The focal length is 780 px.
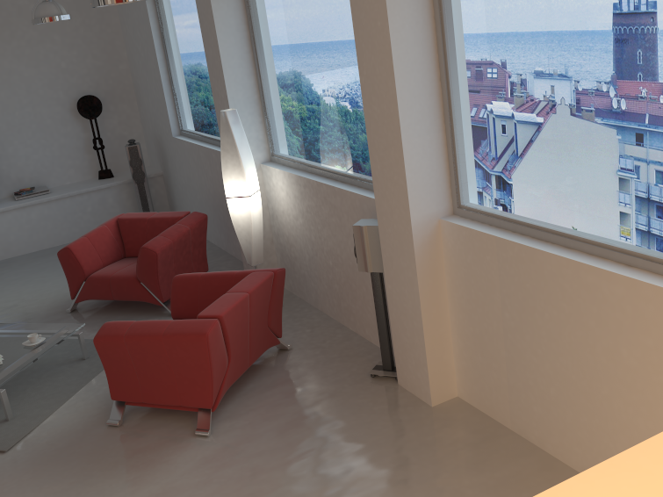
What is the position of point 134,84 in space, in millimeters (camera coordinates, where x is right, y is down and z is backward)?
(-2675, -2228, -10517)

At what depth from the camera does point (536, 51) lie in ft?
12.3

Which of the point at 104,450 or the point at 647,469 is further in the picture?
the point at 104,450

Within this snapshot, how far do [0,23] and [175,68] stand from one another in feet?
8.19

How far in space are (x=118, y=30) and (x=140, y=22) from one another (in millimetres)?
1088

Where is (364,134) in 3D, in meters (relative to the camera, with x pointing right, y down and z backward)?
(0.24, -0.80, -5.48)

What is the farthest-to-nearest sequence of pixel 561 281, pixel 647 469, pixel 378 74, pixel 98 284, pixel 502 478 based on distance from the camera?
pixel 98 284
pixel 378 74
pixel 502 478
pixel 561 281
pixel 647 469

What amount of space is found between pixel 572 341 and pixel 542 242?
1.70 ft

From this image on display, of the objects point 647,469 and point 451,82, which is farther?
point 451,82

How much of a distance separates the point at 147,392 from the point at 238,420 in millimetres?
640

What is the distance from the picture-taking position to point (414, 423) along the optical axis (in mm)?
4805

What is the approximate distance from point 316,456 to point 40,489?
1669 millimetres

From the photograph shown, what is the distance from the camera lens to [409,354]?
5.04m

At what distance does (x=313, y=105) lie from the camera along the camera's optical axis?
240 inches

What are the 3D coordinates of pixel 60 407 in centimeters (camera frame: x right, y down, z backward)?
(-197, 116, -565)

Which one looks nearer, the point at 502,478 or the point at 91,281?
the point at 502,478

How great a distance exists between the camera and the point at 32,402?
5779mm

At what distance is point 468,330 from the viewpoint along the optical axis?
186 inches

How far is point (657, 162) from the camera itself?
3304 mm

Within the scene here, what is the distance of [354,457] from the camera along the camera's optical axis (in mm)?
4551

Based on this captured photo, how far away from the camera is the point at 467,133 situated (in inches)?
174

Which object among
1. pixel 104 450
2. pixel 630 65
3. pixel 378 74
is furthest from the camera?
pixel 104 450

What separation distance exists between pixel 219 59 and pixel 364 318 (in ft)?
8.61
